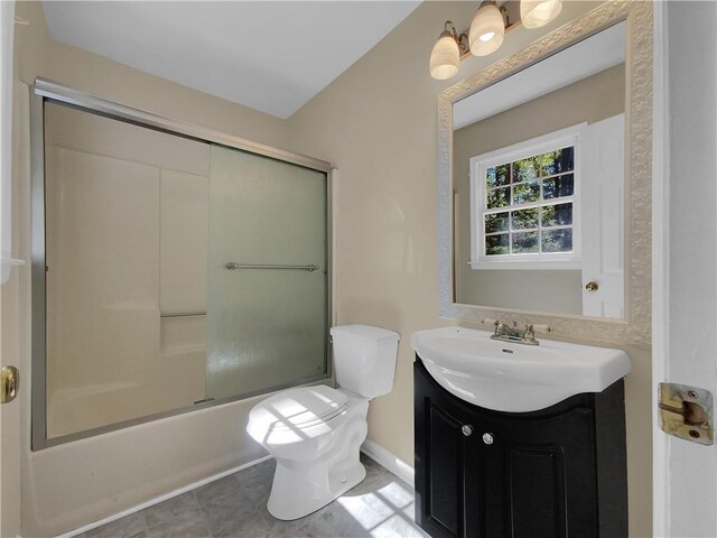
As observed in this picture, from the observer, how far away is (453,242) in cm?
142

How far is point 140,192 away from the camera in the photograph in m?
2.19

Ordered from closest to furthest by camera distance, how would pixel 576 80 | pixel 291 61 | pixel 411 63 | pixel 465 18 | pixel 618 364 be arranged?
pixel 618 364 < pixel 576 80 < pixel 465 18 < pixel 411 63 < pixel 291 61

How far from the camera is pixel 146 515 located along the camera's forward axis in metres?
1.41

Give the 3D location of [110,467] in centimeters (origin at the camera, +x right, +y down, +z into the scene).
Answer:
(-111, 89, 142)

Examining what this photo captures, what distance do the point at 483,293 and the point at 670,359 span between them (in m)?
0.93

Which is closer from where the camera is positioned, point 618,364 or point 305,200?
point 618,364

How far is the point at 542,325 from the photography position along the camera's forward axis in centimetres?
113

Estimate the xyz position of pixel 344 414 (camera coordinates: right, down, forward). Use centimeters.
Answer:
(-7, 69, 151)

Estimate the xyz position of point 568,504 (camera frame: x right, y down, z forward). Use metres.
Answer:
(0.56, 0.63, 0.85)

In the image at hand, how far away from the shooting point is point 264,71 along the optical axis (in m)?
2.05

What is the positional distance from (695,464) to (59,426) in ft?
6.61

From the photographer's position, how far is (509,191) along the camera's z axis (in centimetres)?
125

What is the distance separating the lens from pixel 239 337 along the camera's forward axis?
1.87 metres

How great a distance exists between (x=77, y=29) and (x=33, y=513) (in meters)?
2.30

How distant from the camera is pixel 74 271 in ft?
6.18

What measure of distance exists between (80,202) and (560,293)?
2570 mm

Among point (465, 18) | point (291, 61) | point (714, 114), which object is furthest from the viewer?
point (291, 61)

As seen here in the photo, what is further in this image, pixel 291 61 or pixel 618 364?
pixel 291 61

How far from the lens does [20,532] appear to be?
122cm

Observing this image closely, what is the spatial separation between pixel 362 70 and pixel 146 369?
7.89 ft

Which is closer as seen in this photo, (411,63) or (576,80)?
(576,80)

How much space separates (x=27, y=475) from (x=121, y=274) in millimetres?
1190
